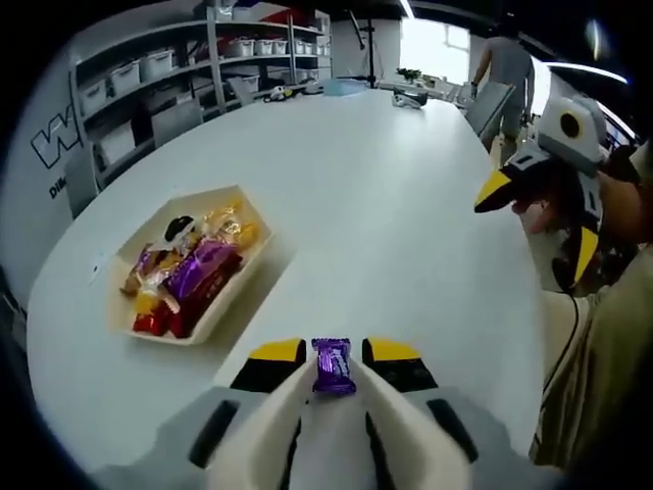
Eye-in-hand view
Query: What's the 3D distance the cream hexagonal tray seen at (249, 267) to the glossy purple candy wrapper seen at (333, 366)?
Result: 96 mm
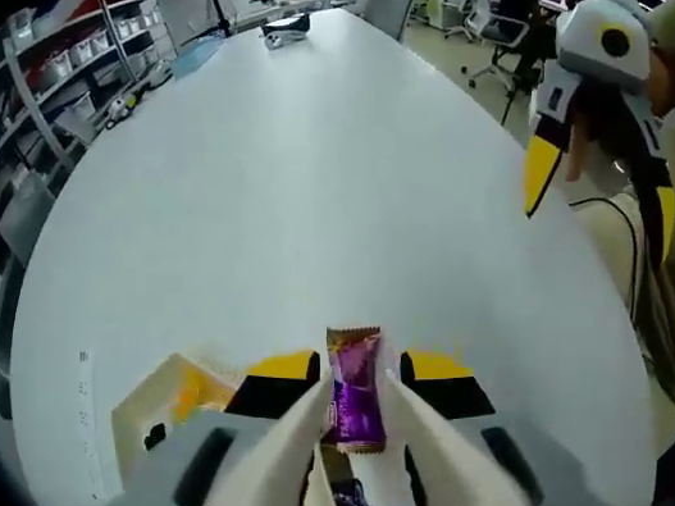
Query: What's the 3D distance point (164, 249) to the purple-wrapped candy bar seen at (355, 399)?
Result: 257 mm
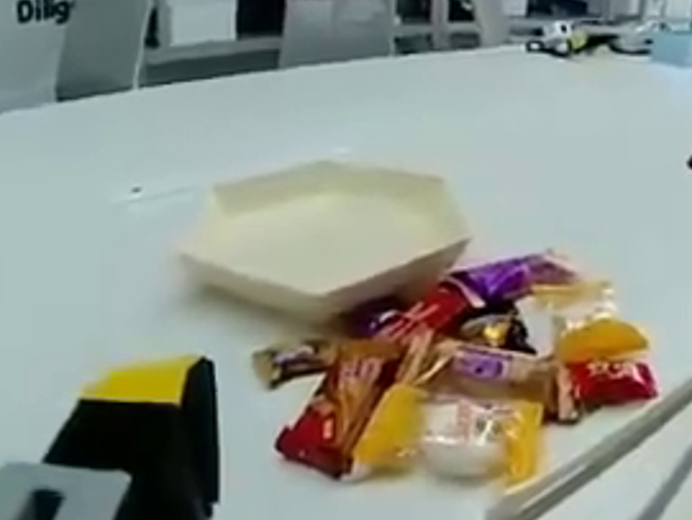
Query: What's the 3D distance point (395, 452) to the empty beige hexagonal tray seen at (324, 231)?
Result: 230 mm
